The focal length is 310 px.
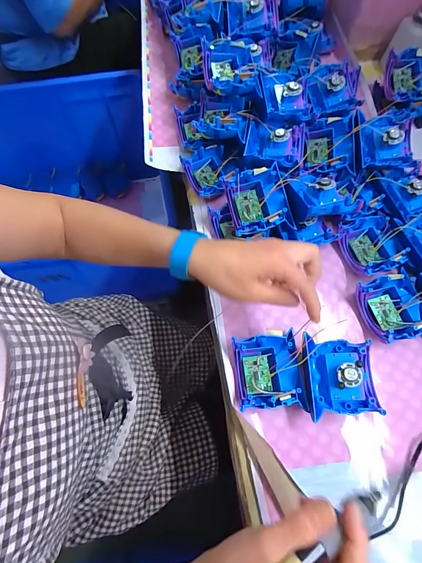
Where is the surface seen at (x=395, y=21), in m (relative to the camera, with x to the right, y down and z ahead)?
(0.322, -0.455, 0.534)

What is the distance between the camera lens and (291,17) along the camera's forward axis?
577 mm

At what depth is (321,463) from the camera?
0.34 metres

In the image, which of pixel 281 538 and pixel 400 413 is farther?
pixel 400 413

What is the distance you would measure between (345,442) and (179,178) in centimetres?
88.7

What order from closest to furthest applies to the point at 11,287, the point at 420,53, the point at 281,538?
the point at 281,538 < the point at 11,287 < the point at 420,53

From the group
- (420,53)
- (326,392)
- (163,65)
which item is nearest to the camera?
(326,392)

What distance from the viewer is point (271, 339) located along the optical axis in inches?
14.50

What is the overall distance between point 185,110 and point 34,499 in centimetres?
53.5

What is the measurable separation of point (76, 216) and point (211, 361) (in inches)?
15.63

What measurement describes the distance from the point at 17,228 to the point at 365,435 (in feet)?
1.48

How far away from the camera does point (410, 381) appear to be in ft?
1.25

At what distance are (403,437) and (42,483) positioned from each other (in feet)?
1.22

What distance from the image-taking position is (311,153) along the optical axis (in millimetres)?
472

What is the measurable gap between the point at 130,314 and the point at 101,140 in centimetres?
61.1

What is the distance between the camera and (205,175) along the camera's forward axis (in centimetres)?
47.3

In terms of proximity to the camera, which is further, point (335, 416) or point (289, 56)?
point (289, 56)

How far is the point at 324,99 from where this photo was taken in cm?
49.2

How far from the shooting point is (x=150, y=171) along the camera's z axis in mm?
1011

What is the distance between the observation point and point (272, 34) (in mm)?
509

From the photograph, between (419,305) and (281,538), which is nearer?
(281,538)

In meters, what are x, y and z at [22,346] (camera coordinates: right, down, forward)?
(-0.142, 0.049, 0.231)

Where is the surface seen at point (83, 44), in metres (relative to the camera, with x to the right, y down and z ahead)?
(-0.405, -0.754, 0.970)
